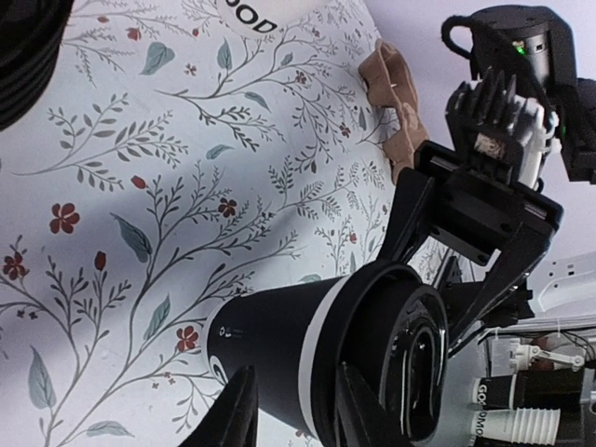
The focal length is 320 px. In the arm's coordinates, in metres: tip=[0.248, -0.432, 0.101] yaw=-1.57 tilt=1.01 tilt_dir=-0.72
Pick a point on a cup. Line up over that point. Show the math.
Cup: at (253, 19)
Spot straight below the gripper: (296, 379)
Gap right in the image ≈ 0.025 m (as if seen from straight overhead; perspective puts the point's pixel left of the landing spot)
Gap up in the image ≈ 0.235 m
Image right, in the arm's axes = (cos(yaw), sin(yaw)) = (cos(-1.57), sin(-1.57)) = (0.001, -1.000)
Image up, in the arm's axes = (-sin(yaw), cos(yaw)) = (1.000, 0.001)
Move = gap right × image right + gap up × image up = 0.025 × (0.001, -1.000) + 0.235 × (1.000, 0.001) = (0.235, -0.025) m
Goal = tip + move = (0.248, -0.432) + (0.235, -0.025) = (0.483, -0.457) m
Distance to move = √(0.235² + (-0.025)²) = 0.236 m
Already lined up (within 0.02 m)? 0.236 ≥ 0.02, so no
